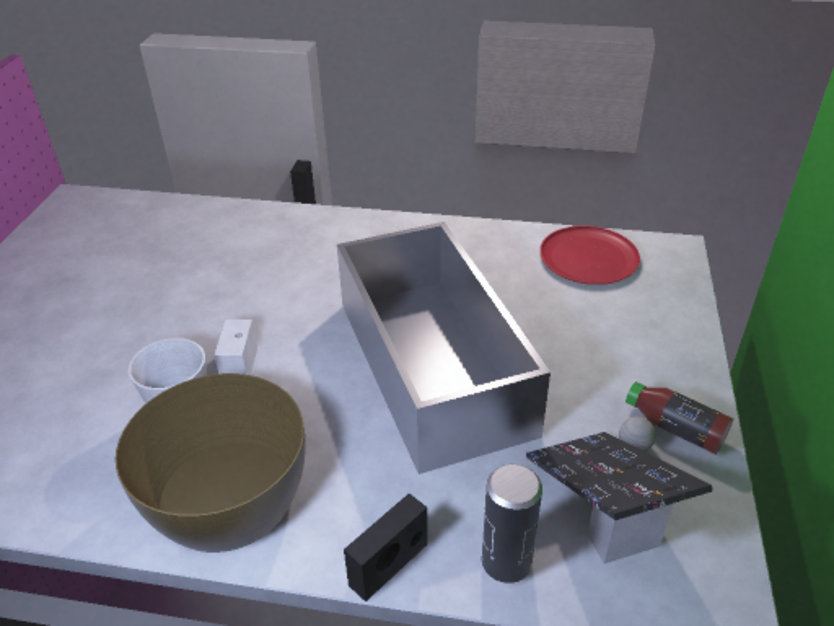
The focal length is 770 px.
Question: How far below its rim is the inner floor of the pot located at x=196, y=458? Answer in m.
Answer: roughly 0.096 metres

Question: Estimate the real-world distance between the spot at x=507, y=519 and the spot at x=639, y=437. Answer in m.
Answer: roughly 0.253 metres

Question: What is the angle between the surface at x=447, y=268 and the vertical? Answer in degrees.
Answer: roughly 0 degrees

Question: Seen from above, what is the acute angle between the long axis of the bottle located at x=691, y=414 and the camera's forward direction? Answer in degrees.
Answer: roughly 51 degrees

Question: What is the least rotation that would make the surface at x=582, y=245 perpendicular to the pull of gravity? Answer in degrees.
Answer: roughly 0 degrees

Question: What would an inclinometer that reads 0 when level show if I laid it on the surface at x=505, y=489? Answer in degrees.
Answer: roughly 1 degree

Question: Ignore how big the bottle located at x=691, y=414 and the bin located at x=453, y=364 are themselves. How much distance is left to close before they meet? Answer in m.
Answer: roughly 0.115 metres

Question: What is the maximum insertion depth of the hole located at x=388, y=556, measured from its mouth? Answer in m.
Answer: roughly 0.010 metres

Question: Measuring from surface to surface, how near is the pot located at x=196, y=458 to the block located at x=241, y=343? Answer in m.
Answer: roughly 0.085 metres

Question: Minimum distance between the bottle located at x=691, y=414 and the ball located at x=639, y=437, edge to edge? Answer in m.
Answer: roughly 0.012 metres

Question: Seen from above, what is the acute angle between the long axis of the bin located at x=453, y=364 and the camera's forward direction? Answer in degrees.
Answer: roughly 19 degrees

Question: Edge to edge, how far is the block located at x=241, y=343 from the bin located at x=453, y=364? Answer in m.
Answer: roughly 0.136 metres

